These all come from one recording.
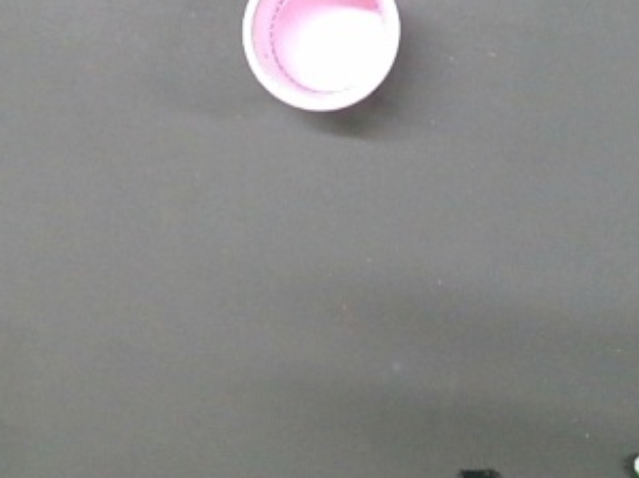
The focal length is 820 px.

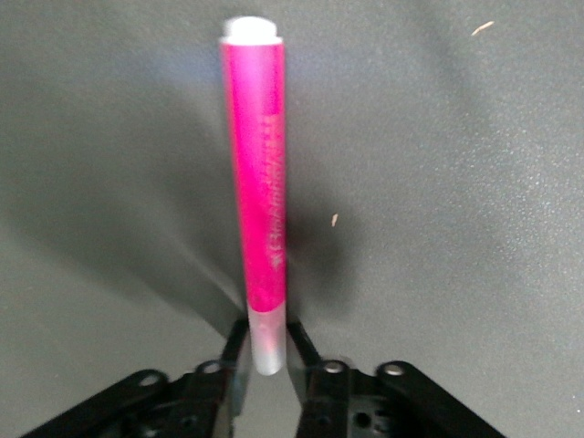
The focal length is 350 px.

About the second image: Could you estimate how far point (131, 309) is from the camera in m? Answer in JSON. {"result_m": 0.158}
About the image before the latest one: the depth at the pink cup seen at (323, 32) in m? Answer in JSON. {"result_m": 0.544}
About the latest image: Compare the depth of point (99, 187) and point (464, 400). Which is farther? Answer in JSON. {"result": "point (464, 400)"}
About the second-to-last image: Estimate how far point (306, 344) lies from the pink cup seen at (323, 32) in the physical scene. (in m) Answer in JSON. {"result_m": 0.225}
